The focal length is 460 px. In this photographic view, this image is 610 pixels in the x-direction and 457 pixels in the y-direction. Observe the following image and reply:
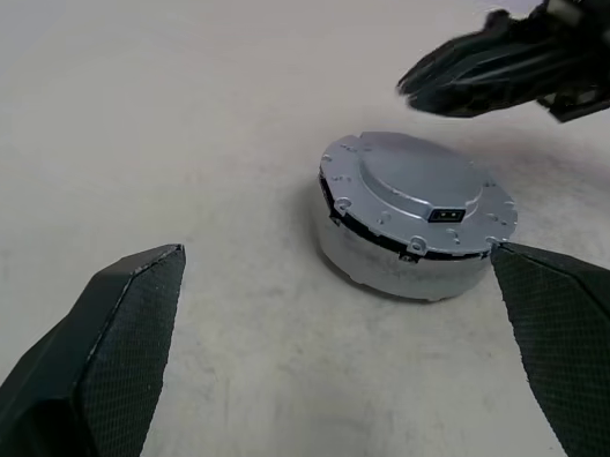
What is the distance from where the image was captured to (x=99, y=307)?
0.219 feet

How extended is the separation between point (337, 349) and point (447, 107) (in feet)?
0.376

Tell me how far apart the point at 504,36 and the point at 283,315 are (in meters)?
0.154

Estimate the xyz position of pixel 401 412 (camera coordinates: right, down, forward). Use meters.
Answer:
(0.036, 0.069, 0.172)

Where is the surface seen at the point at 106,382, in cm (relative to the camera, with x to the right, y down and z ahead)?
(-2.7, 2.1, 6.2)

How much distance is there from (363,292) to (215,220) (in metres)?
0.083

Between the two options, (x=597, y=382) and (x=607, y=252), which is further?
(x=607, y=252)

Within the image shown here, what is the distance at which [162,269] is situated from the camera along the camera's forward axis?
0.285 ft

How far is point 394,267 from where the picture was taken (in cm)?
19.6

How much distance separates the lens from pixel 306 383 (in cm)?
17.6

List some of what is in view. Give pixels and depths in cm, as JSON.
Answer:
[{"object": "motor housing", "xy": [409, 248], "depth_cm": 18.6}, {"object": "lid", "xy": [417, 184], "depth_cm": 20.6}]

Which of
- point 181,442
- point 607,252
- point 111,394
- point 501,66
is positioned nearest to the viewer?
point 111,394

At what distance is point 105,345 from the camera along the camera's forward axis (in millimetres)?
62

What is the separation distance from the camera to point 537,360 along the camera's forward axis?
0.287ft

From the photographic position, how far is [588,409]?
7.2cm

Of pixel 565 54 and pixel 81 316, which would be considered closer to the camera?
pixel 81 316

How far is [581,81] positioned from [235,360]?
7.29 inches

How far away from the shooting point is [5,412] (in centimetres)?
5.4
